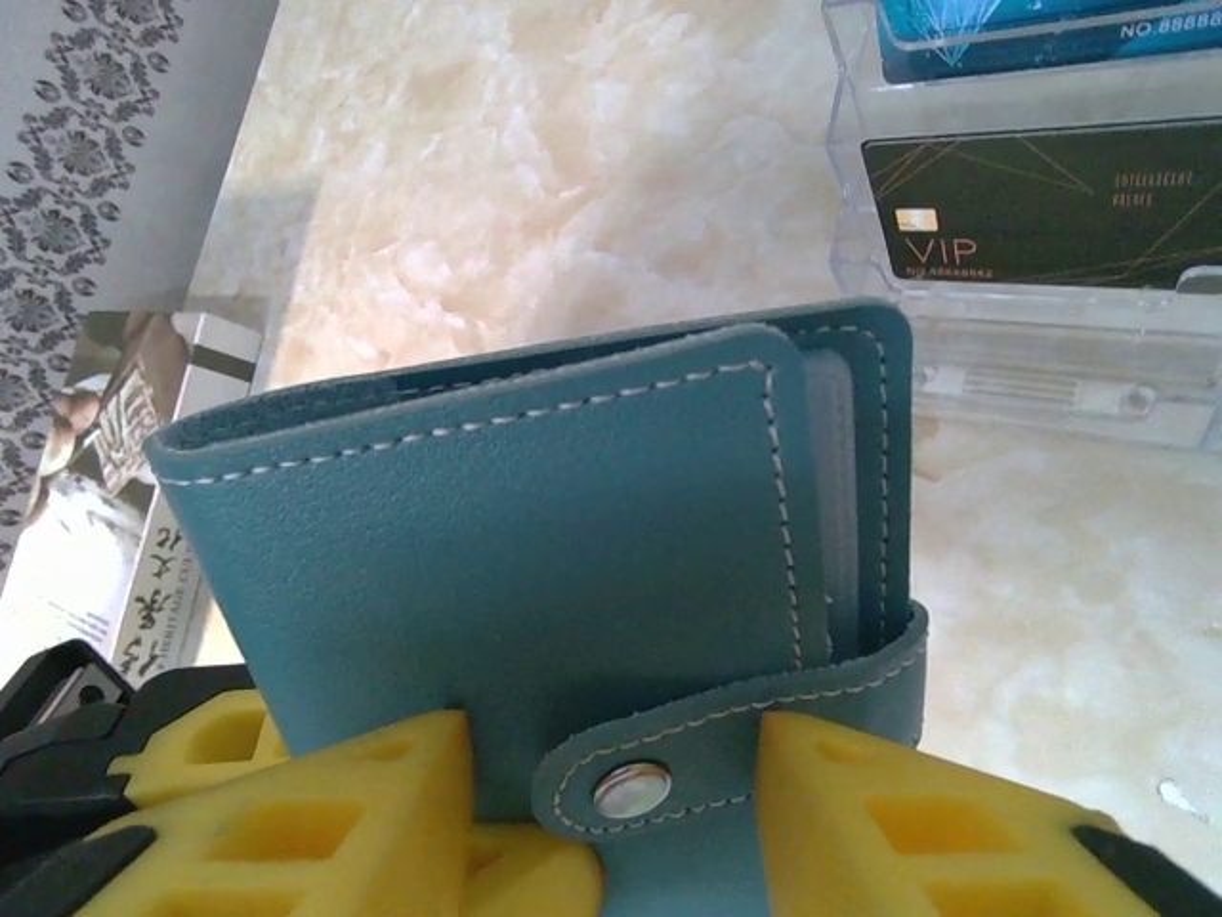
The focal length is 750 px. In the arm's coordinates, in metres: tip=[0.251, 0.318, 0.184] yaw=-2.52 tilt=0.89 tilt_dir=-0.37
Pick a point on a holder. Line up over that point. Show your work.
Holder: at (535, 554)
Going straight down, the gripper lands at: (616, 750)
Gap right in the picture ~ 0.006 m, after correcting for the viewing angle (in raw pixels, the point is left of the landing spot)
Gap up in the picture ~ 0.022 m
Picture right, in the arm's axes = (cos(yaw), sin(yaw)) = (cos(-2.52), sin(-2.52)) = (-0.813, -0.582)
Picture up, in the arm's axes = (-sin(yaw), cos(yaw)) = (0.582, -0.813)
Move = gap right * picture right + gap up * picture up = 0.006 * (-0.813, -0.582) + 0.022 * (0.582, -0.813) = (0.008, -0.021) m
Target = tip + move = (0.251, 0.318) + (0.008, -0.021) = (0.259, 0.297) m
Length of the move = sqrt(0.008**2 + (-0.021)**2) = 0.022 m
Lined up before moving (within 0.02 m)? 0.022 >= 0.02, so no
